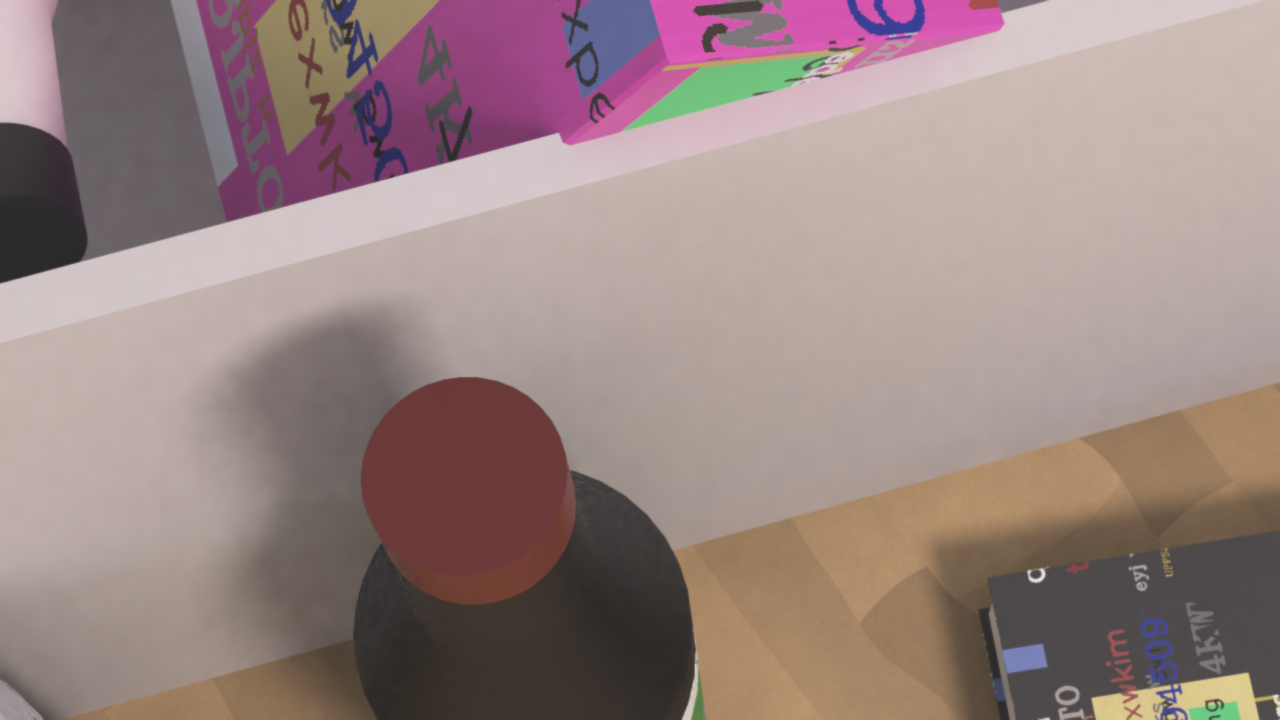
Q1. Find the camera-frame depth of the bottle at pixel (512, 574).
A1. around 15.6 in

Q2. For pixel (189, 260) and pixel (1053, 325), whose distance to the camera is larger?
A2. pixel (1053, 325)

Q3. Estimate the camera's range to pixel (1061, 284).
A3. around 20.8 in

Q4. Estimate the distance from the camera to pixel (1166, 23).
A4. around 16.7 in

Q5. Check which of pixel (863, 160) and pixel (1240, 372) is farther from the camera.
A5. pixel (1240, 372)

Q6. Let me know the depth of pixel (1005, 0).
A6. around 26.3 in

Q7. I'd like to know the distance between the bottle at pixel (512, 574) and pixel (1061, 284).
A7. around 6.7 in

